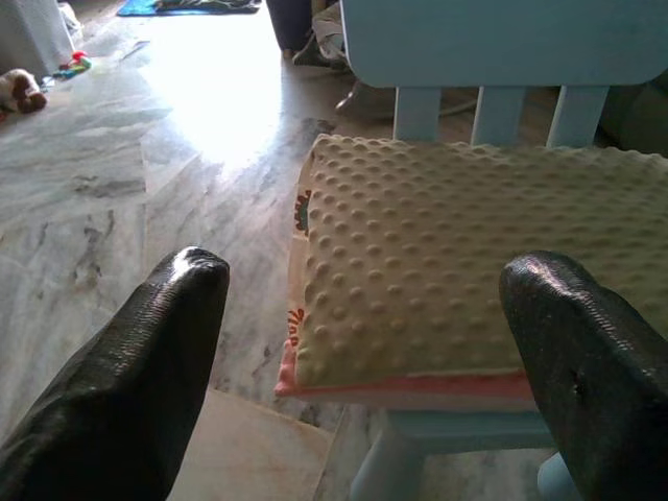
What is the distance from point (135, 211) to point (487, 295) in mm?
946

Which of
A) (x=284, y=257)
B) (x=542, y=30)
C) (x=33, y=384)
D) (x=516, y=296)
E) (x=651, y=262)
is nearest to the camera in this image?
(x=516, y=296)

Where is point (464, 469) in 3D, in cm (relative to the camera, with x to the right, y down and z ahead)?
(18.7, 32.3, 62.4)

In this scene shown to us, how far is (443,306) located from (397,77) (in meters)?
0.260

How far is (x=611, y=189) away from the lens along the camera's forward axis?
15.86 inches

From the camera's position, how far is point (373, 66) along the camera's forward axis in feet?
1.434

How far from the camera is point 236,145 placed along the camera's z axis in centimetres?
123.7

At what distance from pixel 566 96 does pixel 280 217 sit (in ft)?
2.217

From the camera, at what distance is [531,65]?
44.3 centimetres

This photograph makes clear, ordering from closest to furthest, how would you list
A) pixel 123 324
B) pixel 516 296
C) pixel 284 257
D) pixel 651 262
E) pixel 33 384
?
pixel 123 324, pixel 516 296, pixel 651 262, pixel 33 384, pixel 284 257

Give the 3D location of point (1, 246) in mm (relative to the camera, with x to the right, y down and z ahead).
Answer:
(-755, -7, 950)

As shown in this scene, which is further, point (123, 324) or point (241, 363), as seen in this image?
point (241, 363)

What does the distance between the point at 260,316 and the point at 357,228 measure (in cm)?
50.9

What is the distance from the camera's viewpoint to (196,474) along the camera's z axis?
24.54 inches

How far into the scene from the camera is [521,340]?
0.094 meters

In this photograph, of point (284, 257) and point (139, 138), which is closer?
point (284, 257)

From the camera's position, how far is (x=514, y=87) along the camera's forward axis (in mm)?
459

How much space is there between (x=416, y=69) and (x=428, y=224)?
0.602ft

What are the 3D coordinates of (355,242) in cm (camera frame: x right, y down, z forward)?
(1.4, -0.6, 35.1)

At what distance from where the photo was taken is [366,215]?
37.3 cm

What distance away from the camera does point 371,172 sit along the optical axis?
0.419 metres

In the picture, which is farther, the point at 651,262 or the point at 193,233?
the point at 193,233

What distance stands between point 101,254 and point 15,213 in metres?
0.298
